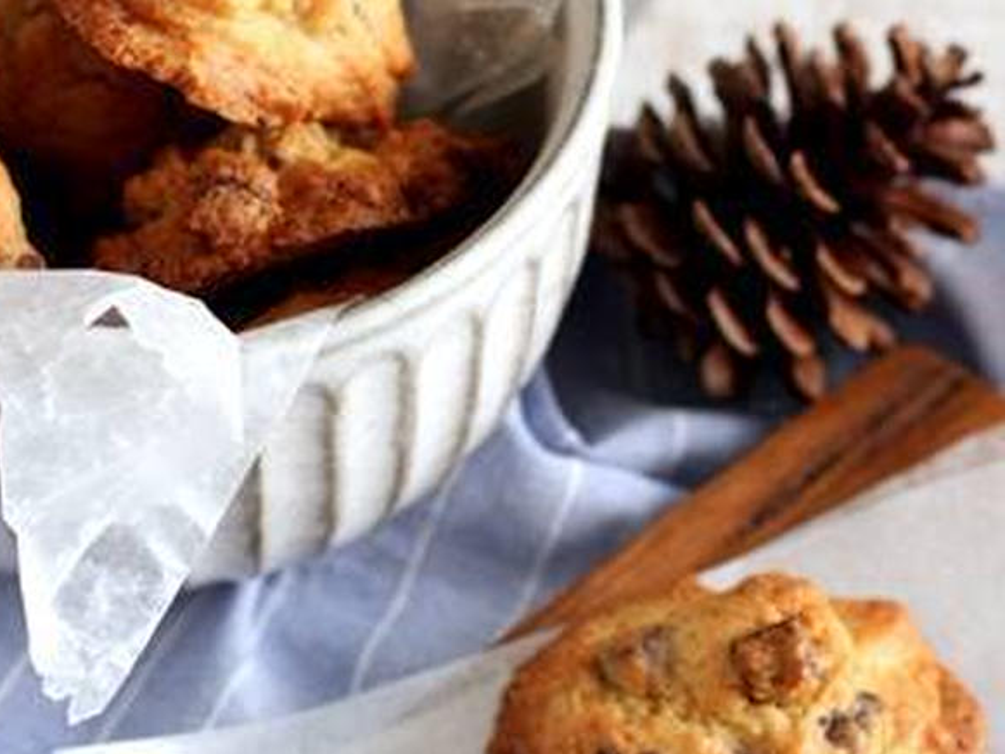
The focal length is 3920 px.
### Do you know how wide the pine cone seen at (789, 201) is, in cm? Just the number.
5.4

